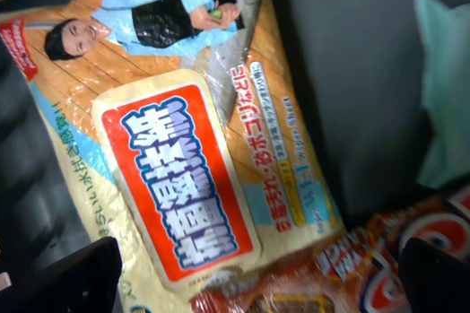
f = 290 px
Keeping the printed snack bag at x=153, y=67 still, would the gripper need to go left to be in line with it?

yes

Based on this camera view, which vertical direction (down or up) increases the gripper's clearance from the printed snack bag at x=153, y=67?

down

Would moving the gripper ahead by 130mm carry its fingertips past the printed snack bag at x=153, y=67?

yes

